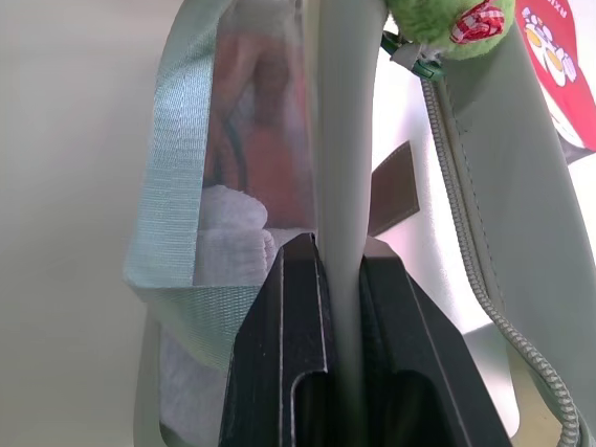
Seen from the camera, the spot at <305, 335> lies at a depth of 0.06 m.
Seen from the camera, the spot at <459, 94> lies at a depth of 0.11 m.
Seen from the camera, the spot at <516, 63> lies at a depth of 0.11 m.
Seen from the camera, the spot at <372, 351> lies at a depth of 0.06 m.
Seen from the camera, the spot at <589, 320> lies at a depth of 0.10 m.
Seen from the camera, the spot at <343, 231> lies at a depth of 0.07 m.
